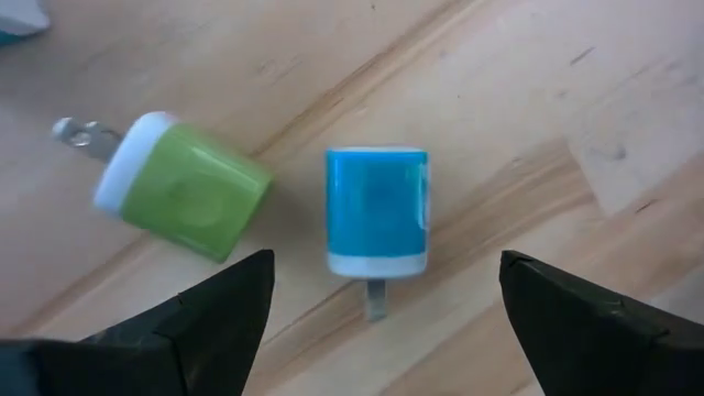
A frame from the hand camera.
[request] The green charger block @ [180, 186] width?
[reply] Approximately 3.5cm
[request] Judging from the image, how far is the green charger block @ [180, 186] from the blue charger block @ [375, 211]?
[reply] Approximately 4.9cm
